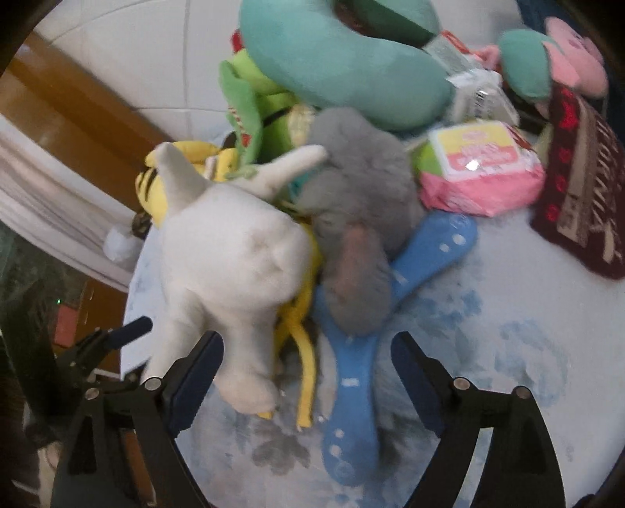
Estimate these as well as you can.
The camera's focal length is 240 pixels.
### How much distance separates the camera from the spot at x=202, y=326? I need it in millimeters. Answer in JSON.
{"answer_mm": 145}

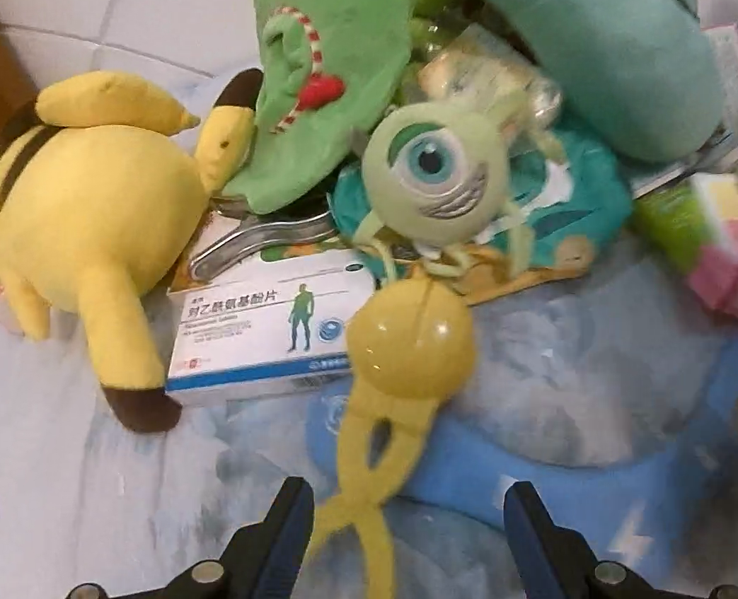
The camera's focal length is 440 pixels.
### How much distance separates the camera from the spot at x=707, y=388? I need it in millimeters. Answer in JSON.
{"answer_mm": 158}

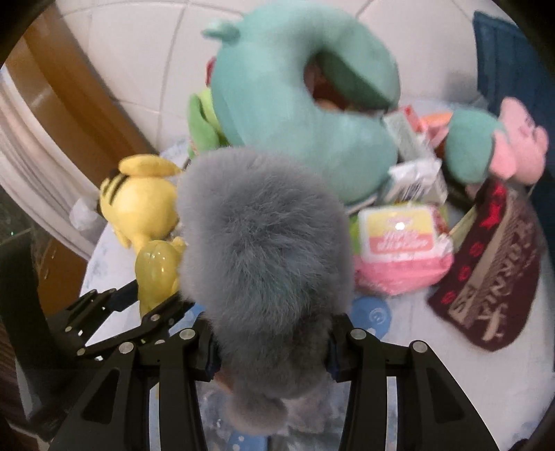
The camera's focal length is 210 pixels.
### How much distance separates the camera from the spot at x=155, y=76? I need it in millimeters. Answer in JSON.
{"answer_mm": 468}

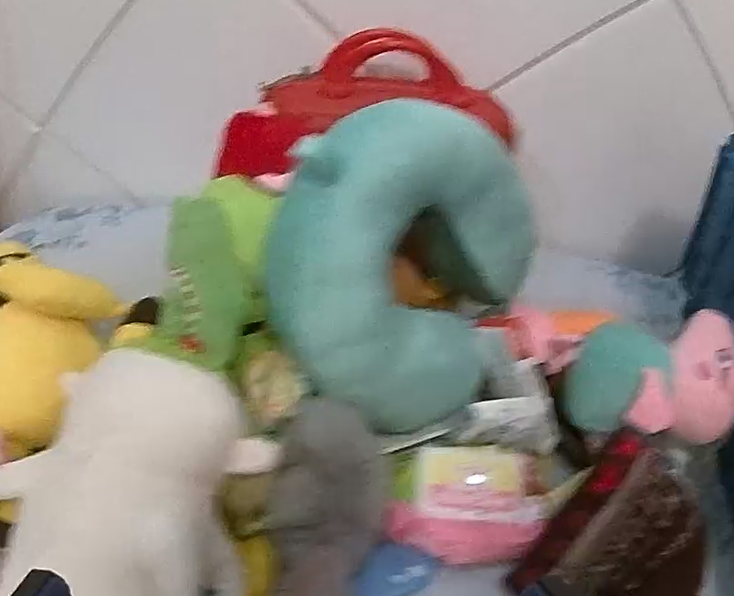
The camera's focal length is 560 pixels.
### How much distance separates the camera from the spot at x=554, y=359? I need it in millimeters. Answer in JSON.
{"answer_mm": 513}

